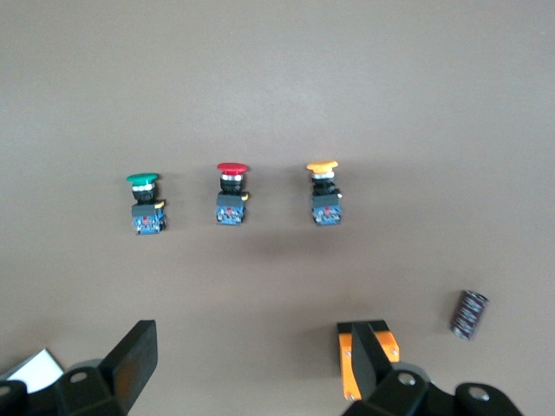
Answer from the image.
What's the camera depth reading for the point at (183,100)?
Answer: 17.0 inches
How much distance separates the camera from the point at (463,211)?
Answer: 17.6 inches
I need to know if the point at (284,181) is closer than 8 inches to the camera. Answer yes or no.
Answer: no
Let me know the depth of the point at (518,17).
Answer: 15.5 inches
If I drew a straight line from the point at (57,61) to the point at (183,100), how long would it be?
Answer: 6.7 inches
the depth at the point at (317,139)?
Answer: 17.1 inches
